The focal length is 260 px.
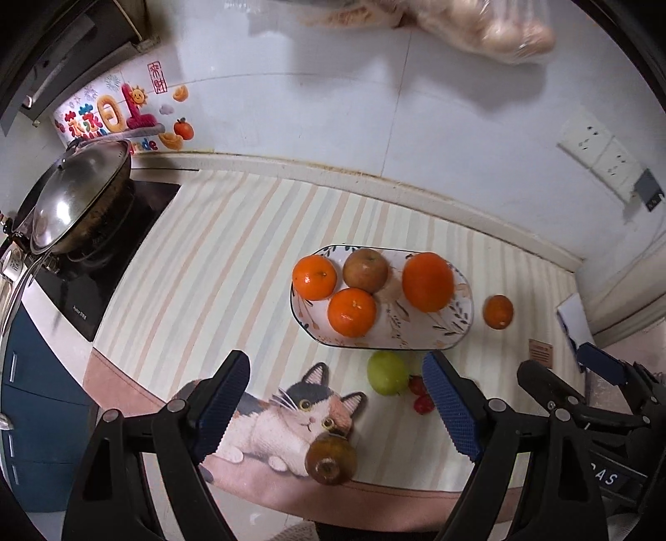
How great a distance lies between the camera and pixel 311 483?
26.1cm

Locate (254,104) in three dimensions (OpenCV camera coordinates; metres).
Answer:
(-0.143, -0.315, 0.358)

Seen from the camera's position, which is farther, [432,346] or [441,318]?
[441,318]

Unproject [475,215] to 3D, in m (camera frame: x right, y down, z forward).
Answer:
(0.276, -0.131, 0.436)

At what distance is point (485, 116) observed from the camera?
0.269 meters

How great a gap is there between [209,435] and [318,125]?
0.446 metres

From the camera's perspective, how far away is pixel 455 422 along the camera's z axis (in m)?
0.075

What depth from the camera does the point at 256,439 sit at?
0.286 meters

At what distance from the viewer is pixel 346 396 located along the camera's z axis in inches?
12.63

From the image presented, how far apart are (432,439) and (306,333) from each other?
9.48 inches

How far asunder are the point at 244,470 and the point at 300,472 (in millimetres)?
77

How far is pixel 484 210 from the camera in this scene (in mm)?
430

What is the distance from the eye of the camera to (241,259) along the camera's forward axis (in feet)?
1.341

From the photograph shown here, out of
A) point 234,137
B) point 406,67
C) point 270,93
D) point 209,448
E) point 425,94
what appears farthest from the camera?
point 234,137

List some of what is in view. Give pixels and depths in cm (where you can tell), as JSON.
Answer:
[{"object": "brown fruit", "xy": [332, 460], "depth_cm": 23.6}, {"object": "lidded wok", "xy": [71, 204]}, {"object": "floral oval plate", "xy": [454, 333], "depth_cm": 34.5}, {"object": "black stove", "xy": [96, 283]}, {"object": "brownish apple", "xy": [365, 271], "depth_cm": 33.4}, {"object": "big orange", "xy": [428, 282], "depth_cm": 32.2}]

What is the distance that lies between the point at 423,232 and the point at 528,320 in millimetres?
271

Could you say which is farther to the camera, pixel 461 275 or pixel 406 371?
pixel 461 275

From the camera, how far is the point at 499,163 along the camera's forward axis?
330mm
